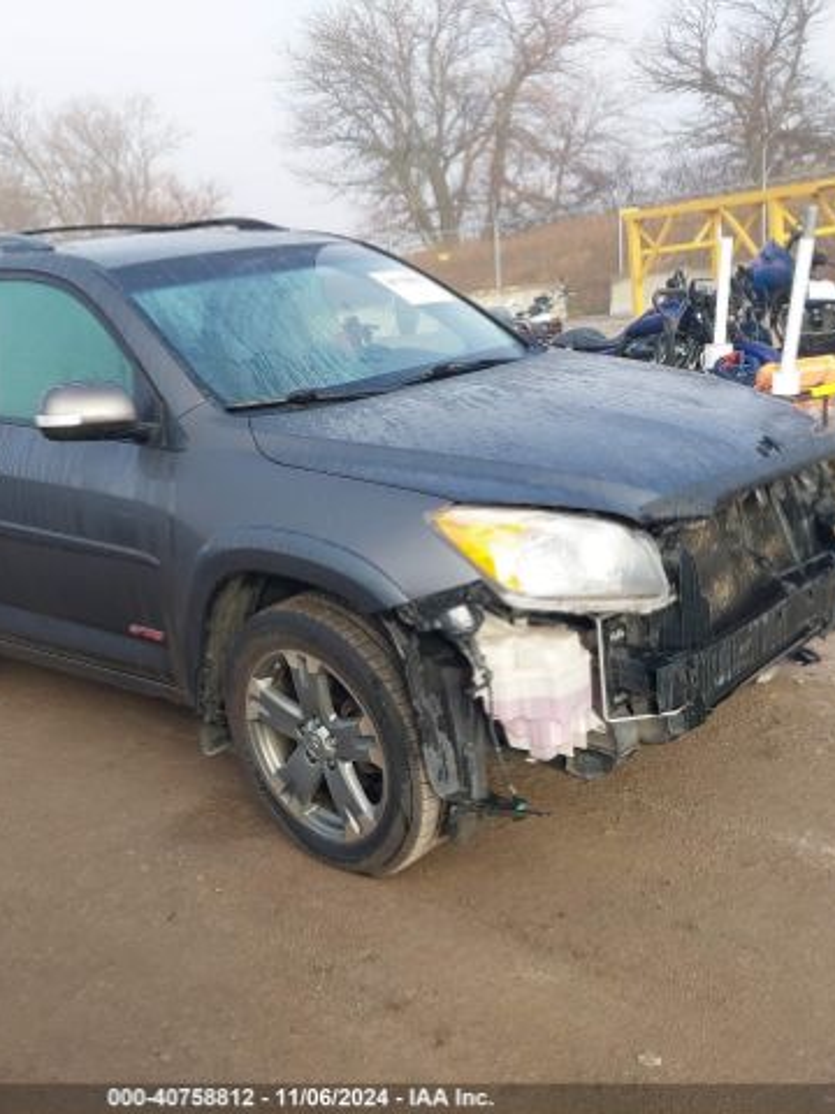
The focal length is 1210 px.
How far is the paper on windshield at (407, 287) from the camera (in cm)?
467.2
